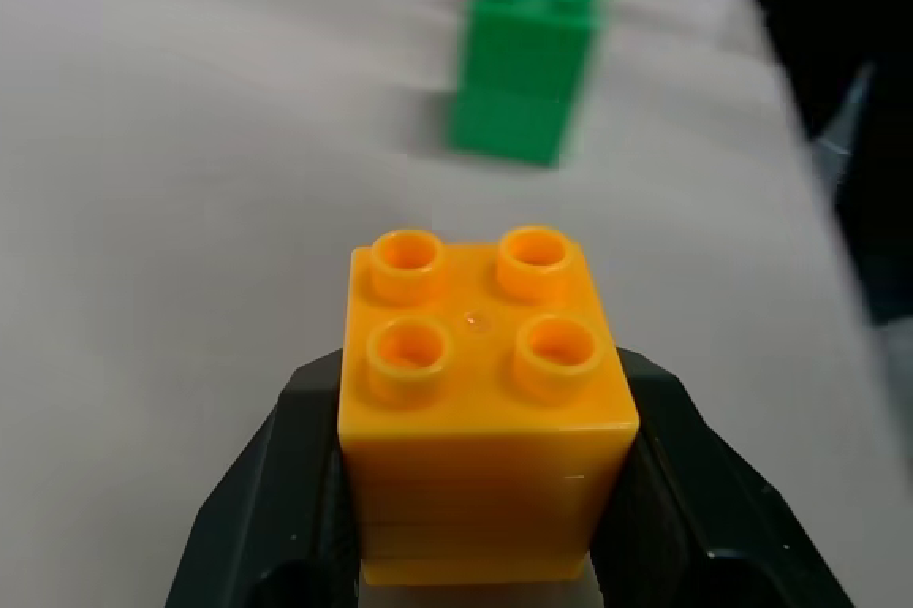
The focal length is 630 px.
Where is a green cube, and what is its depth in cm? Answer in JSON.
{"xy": [526, 62], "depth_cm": 13.9}
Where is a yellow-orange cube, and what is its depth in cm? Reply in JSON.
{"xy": [484, 404], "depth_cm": 6.7}
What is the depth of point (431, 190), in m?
0.144
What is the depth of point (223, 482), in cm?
6.8
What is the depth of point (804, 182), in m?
0.166
